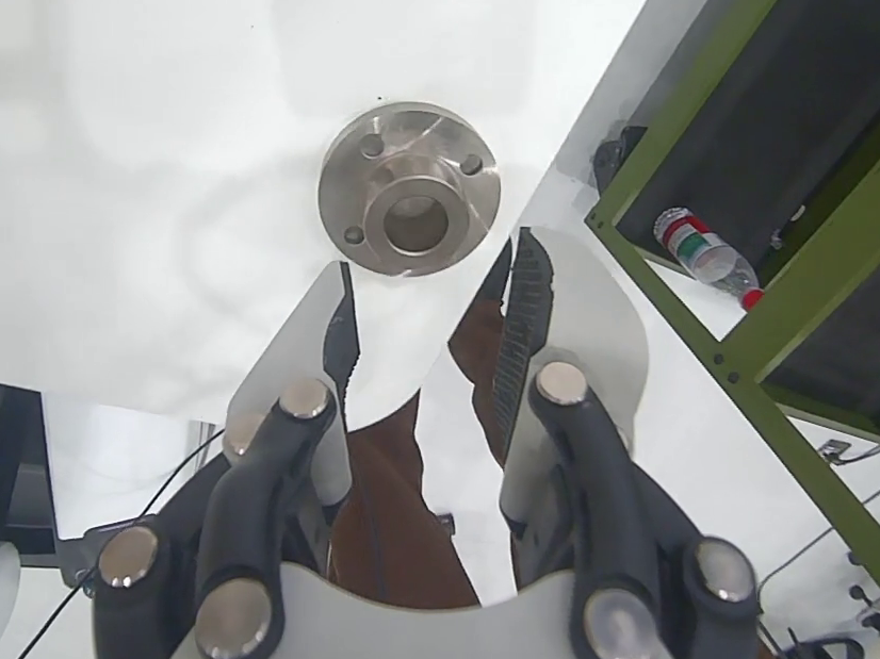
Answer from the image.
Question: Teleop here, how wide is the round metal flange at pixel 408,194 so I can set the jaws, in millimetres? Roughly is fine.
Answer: 55

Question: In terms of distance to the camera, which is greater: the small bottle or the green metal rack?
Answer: small bottle

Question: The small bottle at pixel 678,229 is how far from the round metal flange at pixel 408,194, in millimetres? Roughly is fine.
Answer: 719

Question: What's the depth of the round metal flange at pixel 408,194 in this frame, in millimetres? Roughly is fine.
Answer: 140

